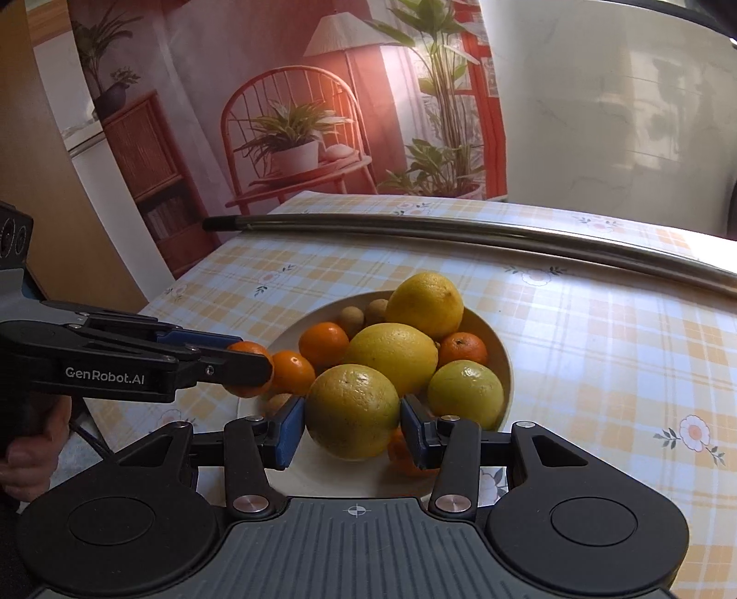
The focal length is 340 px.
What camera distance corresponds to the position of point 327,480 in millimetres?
207

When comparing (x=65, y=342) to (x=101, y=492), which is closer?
(x=101, y=492)

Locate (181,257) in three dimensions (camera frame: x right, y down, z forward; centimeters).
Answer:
(-56.3, -21.1, 101.8)

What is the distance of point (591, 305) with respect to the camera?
0.858ft

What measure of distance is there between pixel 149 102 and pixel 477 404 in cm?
107.3

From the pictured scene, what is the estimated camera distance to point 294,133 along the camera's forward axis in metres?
0.88

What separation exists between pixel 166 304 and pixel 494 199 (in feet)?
3.72

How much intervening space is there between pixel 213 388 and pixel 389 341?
0.614 feet

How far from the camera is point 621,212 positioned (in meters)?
1.04

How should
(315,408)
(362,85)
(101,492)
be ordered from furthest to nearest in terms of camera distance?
1. (362,85)
2. (315,408)
3. (101,492)

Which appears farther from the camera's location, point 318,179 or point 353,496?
point 318,179

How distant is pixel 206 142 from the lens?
2.743 feet

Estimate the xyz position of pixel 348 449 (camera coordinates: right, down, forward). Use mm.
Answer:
(-2, 50, 128)

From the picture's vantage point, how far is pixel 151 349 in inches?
5.28

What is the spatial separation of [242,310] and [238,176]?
70.9cm

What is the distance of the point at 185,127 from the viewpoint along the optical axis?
2.592 ft

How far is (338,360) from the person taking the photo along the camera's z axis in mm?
272

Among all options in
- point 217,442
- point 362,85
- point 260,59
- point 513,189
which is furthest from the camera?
point 513,189

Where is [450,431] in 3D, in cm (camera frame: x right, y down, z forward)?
(2.8, 3.2, 9.5)

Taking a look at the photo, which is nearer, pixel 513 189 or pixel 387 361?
pixel 387 361

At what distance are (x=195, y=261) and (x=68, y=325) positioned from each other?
3.257 feet

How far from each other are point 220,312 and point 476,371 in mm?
323

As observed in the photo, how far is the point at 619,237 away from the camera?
1.066ft
